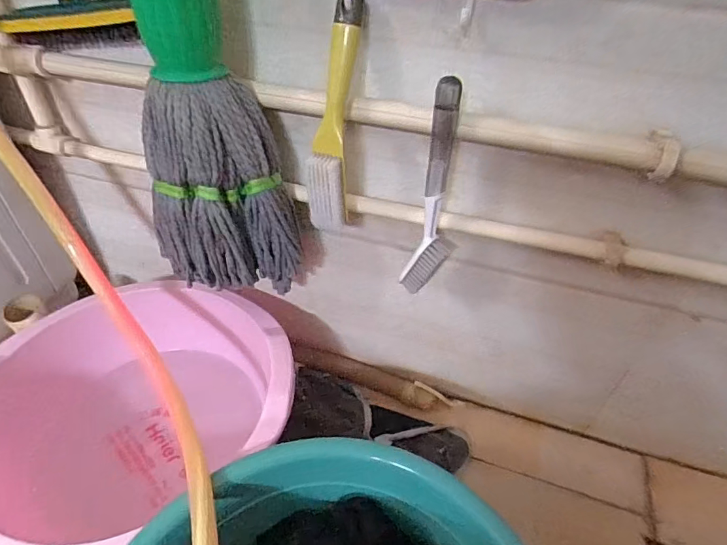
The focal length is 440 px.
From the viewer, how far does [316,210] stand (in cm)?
47.9

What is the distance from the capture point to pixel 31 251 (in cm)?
67.1

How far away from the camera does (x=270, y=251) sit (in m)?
0.530

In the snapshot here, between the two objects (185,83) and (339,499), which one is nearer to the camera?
(185,83)

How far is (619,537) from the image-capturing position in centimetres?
60.8

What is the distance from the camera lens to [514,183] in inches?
19.01

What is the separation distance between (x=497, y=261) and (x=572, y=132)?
0.185 m

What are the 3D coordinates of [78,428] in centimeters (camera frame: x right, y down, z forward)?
(-39.8, 21.8, 61.5)

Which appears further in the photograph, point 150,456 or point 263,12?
point 150,456

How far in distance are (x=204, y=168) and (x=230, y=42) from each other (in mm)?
149

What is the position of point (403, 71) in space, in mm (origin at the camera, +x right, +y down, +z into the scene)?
(39, -200, 438)

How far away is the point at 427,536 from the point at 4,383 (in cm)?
55.2

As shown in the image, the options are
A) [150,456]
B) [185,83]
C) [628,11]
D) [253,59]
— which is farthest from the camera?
[150,456]

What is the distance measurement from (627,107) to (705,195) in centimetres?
13.5

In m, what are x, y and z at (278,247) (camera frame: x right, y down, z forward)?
(-0.102, -0.029, 0.528)

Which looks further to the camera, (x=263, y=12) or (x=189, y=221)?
(x=189, y=221)

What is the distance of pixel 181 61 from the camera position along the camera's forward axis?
1.303 ft

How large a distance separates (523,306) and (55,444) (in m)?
0.646

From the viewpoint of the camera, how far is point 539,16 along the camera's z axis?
0.379m

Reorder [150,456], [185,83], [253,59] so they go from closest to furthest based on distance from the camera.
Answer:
[185,83] < [253,59] < [150,456]

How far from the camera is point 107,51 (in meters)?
0.543

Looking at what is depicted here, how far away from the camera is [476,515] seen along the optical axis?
44.9cm

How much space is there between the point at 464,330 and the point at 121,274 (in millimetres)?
632
